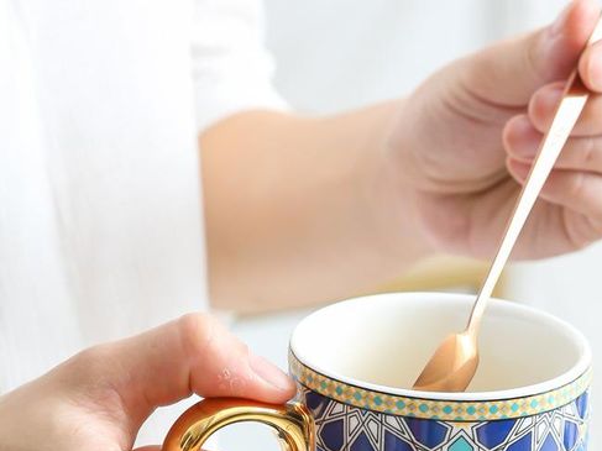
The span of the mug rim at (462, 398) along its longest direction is 0.08 m.
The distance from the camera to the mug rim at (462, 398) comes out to 0.47 m.
